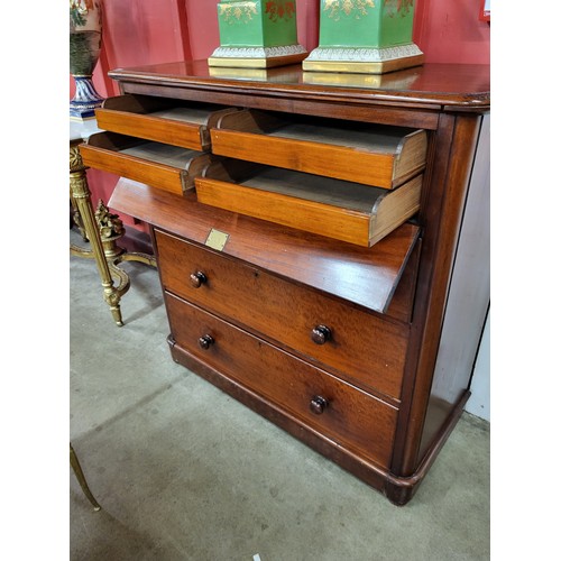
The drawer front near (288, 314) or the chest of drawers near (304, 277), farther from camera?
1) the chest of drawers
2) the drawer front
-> 2
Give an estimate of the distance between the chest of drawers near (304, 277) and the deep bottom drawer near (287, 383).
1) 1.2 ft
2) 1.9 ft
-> 2
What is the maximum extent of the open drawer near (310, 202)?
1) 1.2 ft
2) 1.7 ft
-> 2
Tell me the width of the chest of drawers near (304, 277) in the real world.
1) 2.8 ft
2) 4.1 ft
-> 2
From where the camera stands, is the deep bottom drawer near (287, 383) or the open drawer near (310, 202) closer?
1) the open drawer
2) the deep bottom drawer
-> 1
